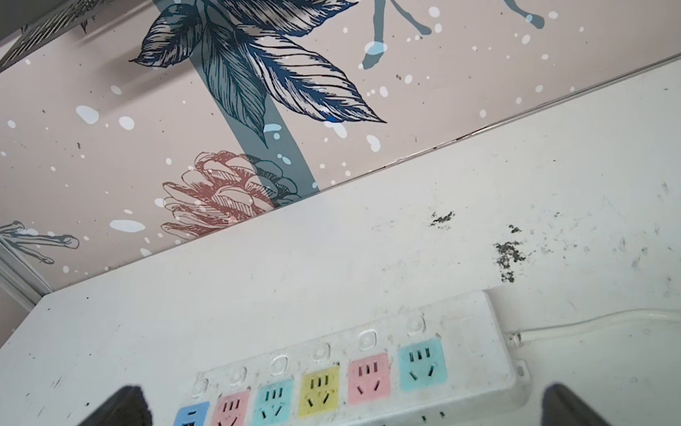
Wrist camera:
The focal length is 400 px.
closer to viewer the white power strip at 331,393 vs pixel 253,151:
The white power strip at 331,393.
greater camera distance (pixel 248,404, pixel 447,54):
Pixel 447,54.
front-most of pixel 565,44, pixel 75,306:
Pixel 565,44.
pixel 382,118 observed depth:
58.7 cm.
pixel 130,339 observed depth:
55.2 cm.
Euclidean distance the white power strip at 331,393 to pixel 382,118:
38.3 cm.
